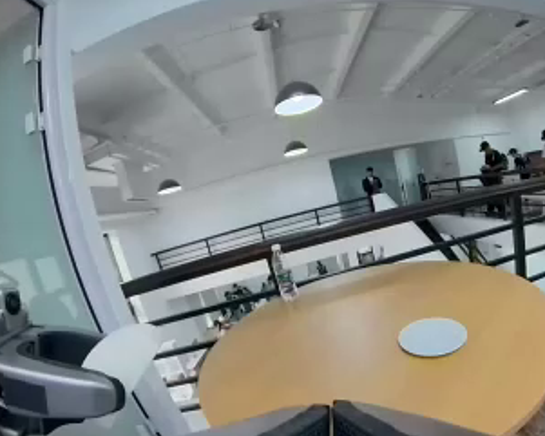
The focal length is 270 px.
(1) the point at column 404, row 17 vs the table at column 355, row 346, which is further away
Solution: the point at column 404, row 17
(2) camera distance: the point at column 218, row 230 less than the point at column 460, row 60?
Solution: no
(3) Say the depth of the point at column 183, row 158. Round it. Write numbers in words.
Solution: seven hundred eighteen centimetres
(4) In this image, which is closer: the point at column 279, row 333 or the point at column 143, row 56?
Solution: the point at column 279, row 333
